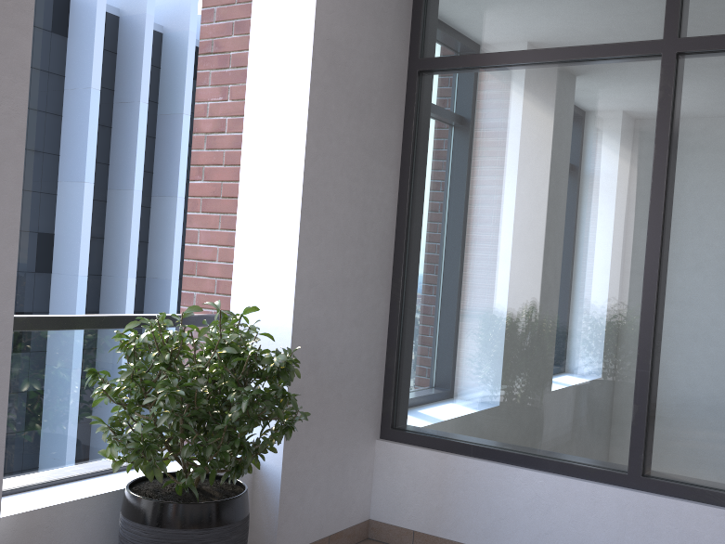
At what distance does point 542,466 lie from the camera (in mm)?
3668

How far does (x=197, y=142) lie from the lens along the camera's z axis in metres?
3.81

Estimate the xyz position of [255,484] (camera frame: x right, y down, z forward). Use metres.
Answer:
(-0.46, 0.91, 3.55)

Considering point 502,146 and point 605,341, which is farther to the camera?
point 502,146

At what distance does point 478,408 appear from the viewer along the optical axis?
3.88 m

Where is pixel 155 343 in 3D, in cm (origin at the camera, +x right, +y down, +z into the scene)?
(-67, 23, 269)

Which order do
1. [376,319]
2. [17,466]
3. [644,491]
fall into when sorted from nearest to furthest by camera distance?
[17,466] → [644,491] → [376,319]

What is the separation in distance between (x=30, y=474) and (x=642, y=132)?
9.06 ft

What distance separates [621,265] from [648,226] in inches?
8.1

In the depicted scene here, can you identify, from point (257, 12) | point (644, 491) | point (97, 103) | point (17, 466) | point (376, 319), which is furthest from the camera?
point (97, 103)

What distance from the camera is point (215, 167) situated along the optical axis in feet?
12.3

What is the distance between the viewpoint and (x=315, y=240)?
3570 mm

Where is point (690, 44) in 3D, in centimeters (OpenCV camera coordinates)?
(136, -95, 340)

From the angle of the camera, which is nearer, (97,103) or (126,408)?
(126,408)

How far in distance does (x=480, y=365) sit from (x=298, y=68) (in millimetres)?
1589

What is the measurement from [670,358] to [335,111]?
1783 mm

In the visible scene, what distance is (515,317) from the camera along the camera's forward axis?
379 cm

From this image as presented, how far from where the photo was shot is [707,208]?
3.36m

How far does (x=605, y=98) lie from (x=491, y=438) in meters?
1.63

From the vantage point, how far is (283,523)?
3510 mm

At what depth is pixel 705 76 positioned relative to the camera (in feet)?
11.1

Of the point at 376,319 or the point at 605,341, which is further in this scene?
the point at 376,319

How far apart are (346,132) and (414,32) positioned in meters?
0.77
